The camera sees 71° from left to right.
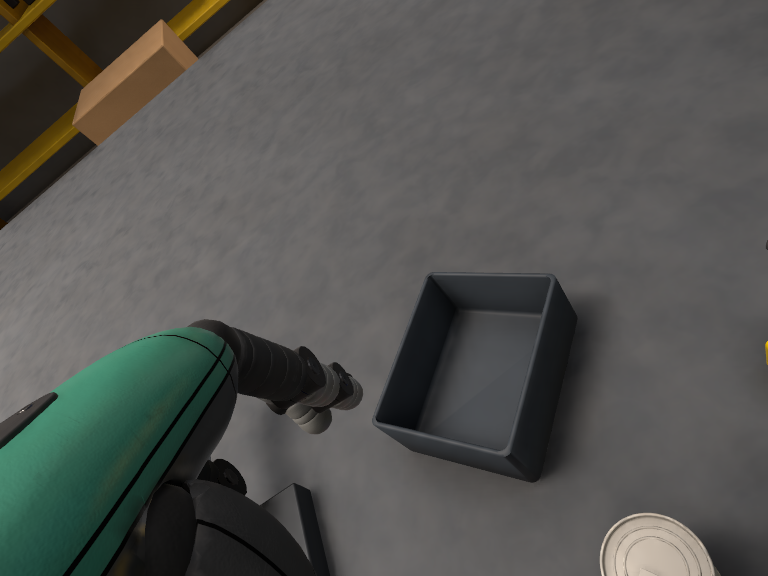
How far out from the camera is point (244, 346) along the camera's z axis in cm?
14.5

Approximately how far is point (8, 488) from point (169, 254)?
1.073 meters

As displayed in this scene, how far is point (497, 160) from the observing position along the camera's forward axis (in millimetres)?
718

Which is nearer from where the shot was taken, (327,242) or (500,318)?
(500,318)

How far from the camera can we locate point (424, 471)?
530 millimetres

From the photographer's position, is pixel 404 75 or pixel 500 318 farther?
pixel 404 75

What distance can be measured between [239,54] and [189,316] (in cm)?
93.5

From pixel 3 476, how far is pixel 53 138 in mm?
4488

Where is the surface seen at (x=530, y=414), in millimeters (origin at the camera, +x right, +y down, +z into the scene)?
(120, 104, 444)

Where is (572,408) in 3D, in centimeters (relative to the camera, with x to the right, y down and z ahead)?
(17.0, 10.8, 48.7)

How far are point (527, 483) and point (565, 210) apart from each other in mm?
305

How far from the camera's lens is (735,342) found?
1.462ft

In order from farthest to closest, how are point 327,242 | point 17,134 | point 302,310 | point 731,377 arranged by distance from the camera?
point 17,134 > point 327,242 > point 302,310 > point 731,377

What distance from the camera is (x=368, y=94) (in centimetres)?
100.2

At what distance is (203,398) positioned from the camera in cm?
11.0

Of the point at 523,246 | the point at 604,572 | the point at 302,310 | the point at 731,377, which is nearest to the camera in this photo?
the point at 604,572

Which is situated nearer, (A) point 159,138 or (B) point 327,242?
(B) point 327,242

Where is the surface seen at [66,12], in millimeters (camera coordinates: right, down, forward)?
(-2349, -2038, 4005)

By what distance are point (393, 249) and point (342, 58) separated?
0.610 metres

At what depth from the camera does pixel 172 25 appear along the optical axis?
3755 mm

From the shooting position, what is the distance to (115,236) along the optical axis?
1275 mm

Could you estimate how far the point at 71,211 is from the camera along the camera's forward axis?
1552 millimetres

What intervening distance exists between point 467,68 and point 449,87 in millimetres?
43
